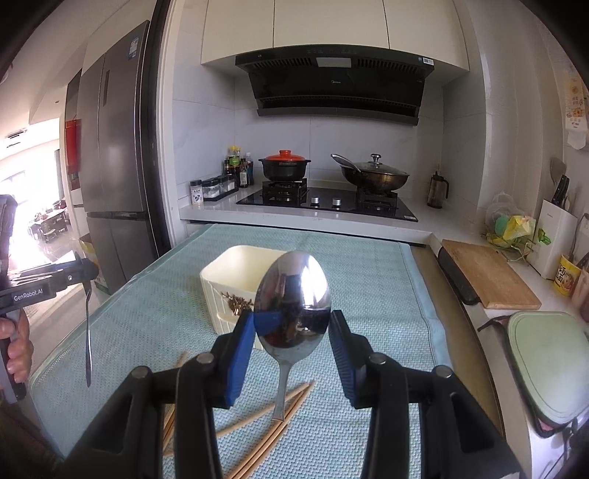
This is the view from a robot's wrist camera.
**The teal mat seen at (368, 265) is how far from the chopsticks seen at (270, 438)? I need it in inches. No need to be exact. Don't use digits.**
Twenty inches

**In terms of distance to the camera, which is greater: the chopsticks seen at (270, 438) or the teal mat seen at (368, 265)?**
The teal mat

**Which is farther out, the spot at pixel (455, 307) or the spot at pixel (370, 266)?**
The spot at pixel (370, 266)

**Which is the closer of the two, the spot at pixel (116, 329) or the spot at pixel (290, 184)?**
The spot at pixel (116, 329)

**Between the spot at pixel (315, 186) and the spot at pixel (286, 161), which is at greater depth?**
The spot at pixel (315, 186)

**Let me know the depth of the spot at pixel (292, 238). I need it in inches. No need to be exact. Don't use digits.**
Thirty inches

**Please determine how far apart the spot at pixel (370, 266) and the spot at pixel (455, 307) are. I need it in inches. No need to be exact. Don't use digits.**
Eleven inches

